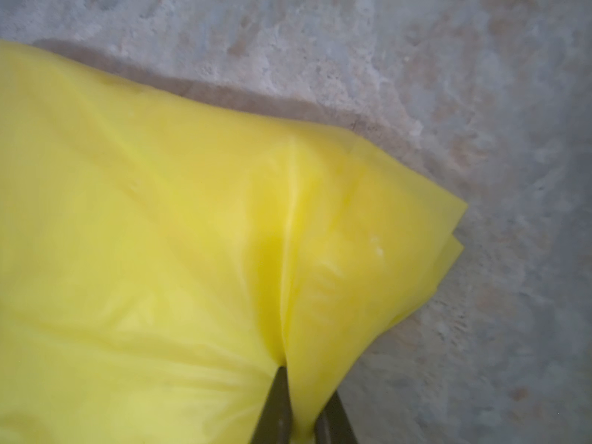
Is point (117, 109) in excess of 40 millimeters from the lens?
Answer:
Yes
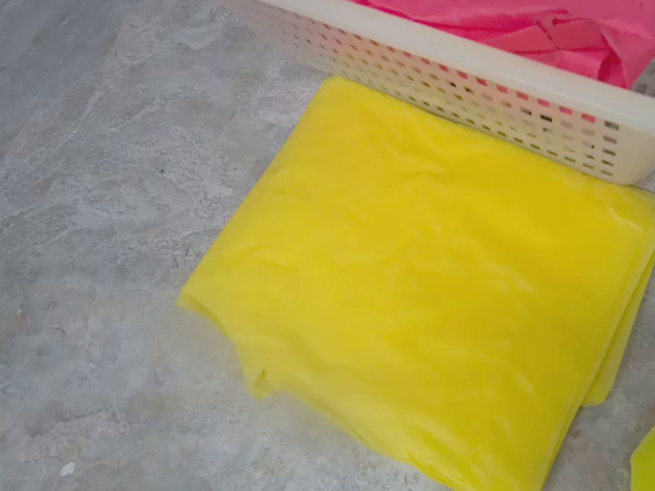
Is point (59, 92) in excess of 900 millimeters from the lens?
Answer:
No
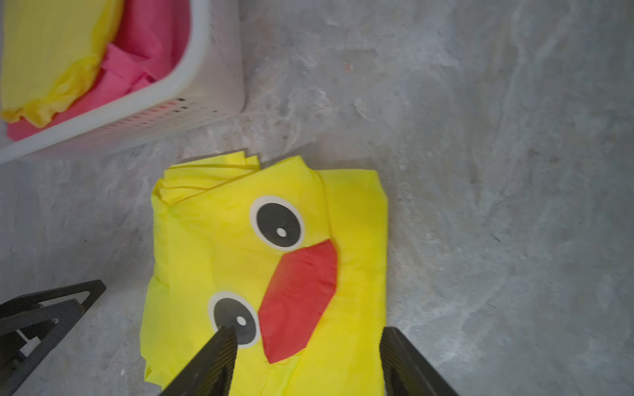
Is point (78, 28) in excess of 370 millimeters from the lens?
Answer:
No
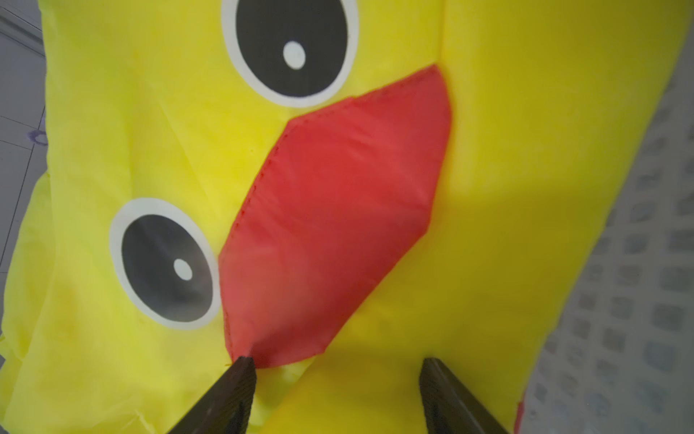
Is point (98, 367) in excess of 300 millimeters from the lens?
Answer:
No
